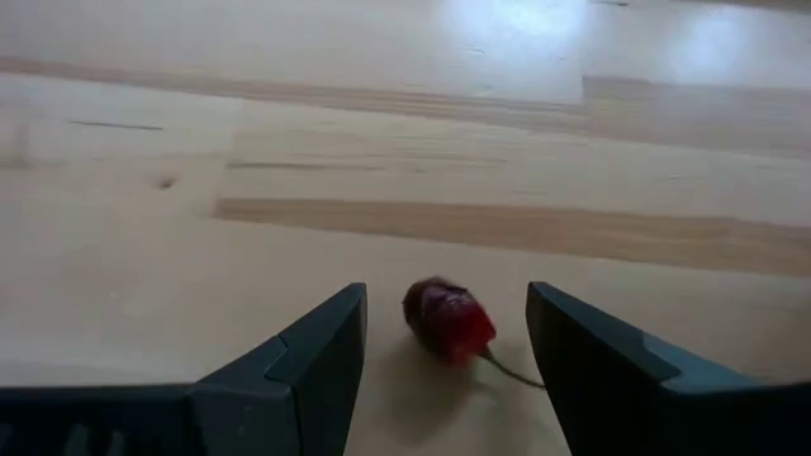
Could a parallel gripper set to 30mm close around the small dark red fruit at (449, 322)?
yes
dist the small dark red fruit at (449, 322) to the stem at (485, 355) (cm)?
2cm
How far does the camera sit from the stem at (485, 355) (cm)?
11cm
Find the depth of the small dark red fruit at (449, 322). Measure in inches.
4in
